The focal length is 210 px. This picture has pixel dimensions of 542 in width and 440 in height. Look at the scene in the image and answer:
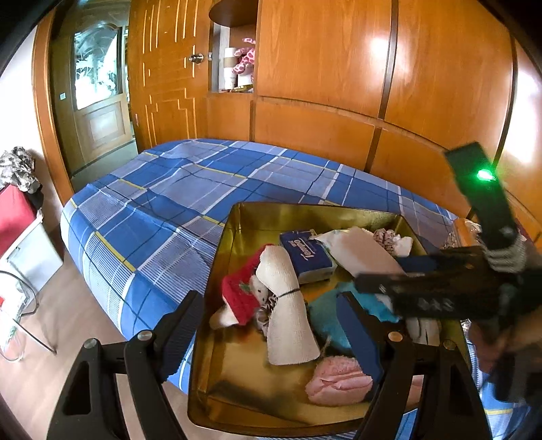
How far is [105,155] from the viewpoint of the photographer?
2269 mm

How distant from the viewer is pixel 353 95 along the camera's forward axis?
0.427 meters

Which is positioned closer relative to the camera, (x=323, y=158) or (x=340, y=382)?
(x=340, y=382)

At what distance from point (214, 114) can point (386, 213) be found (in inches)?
26.75

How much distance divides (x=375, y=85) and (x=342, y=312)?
56.7 centimetres

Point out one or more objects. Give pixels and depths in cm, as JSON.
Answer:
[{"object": "gold tray", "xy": [236, 217], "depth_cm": 30.4}]

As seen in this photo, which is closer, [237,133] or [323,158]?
[323,158]

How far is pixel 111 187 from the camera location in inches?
16.70

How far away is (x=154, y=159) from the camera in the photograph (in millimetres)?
545

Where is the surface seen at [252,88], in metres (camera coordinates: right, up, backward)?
(-0.060, 0.525, -0.601)

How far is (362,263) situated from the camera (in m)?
0.188

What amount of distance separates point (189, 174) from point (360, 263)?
1.413 ft

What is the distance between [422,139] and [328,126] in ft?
0.904

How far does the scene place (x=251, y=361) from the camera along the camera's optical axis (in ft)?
0.606

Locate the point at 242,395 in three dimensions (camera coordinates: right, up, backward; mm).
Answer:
(-26, -153, -157)

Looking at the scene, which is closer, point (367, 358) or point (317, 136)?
point (367, 358)

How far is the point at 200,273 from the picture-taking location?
0.852 ft

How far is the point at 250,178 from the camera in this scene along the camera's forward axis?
0.458 m
